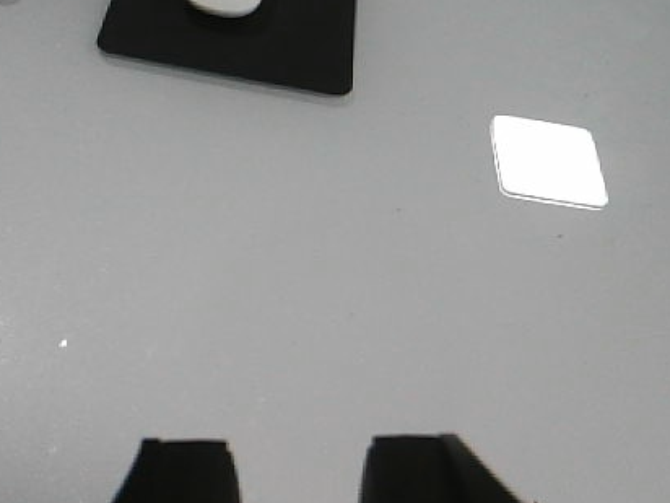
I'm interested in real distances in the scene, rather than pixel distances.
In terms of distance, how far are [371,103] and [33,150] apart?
8.37 inches

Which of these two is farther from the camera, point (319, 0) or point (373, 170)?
point (319, 0)

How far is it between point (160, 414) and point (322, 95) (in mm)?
248

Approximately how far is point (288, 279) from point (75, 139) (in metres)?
0.148

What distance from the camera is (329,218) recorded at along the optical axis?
17.81 inches

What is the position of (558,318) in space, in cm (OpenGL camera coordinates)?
(12.0, -3.6, -44.2)

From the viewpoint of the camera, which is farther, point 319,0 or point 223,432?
point 319,0

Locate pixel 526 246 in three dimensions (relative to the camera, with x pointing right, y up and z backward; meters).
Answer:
(0.110, 0.003, -0.471)

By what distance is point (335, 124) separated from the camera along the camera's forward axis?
0.503 metres

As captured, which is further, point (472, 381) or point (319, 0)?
point (319, 0)

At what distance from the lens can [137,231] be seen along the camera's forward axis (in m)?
0.417

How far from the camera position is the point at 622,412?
1.352 ft

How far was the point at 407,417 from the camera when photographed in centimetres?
38.3

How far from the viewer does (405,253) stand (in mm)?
448

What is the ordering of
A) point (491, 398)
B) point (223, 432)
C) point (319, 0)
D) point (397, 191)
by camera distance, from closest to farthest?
point (223, 432) → point (491, 398) → point (397, 191) → point (319, 0)

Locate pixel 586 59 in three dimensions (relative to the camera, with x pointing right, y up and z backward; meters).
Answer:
(0.182, 0.139, -0.604)

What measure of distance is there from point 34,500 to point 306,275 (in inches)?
6.85

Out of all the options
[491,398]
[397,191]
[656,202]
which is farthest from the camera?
[656,202]

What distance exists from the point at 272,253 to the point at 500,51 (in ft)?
0.861

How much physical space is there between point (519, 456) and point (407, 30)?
12.78 inches

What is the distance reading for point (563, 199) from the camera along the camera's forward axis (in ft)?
1.651

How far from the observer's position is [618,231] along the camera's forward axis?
1.626 feet

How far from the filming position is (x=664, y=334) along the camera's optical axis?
1.481 ft
